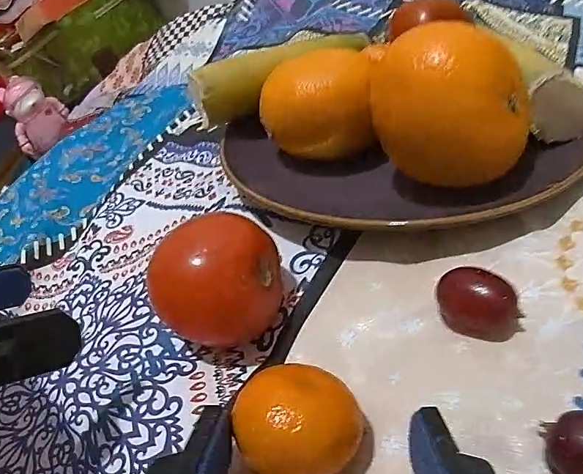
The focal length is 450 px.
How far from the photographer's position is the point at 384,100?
0.159 m

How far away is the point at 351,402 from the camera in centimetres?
11.3

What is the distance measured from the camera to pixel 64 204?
0.294 meters

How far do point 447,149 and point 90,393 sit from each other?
16.1 centimetres

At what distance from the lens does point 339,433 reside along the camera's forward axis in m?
0.105

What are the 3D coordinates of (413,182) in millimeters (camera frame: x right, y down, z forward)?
(52, -25, 191)

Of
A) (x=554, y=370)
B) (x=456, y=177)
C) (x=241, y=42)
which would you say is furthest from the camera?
(x=241, y=42)

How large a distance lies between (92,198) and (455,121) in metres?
0.246

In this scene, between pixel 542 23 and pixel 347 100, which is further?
pixel 542 23

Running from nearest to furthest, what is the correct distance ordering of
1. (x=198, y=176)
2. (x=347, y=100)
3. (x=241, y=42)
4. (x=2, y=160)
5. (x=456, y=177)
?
(x=456, y=177), (x=347, y=100), (x=198, y=176), (x=241, y=42), (x=2, y=160)

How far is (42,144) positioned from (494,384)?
1039mm

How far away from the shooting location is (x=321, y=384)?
11.4 centimetres

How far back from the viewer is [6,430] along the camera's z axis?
0.154 metres

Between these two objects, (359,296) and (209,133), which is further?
(209,133)

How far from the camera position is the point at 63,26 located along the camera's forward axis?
1.222 m

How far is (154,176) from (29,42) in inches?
57.00

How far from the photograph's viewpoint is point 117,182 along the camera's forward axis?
0.287 metres

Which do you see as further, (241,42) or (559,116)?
(241,42)

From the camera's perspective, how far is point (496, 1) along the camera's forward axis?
315mm

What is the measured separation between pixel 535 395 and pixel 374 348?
5.4 centimetres

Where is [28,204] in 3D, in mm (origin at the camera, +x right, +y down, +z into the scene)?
(-225, -36, 343)

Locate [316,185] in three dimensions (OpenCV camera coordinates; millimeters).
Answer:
(11, -23, 205)

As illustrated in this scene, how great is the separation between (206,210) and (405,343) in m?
0.131
